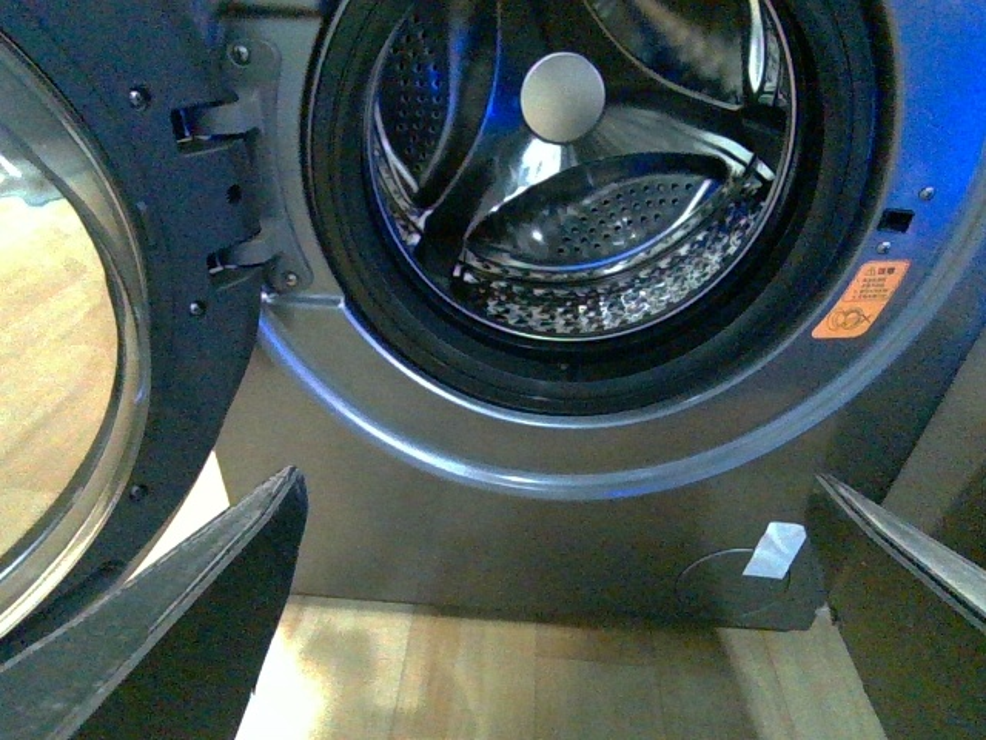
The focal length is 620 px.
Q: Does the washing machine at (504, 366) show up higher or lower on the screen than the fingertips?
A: higher
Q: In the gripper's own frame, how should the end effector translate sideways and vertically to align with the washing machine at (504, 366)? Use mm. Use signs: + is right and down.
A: 1, 188
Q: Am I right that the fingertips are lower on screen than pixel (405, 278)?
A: yes
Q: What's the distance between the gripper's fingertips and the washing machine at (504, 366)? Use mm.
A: 427
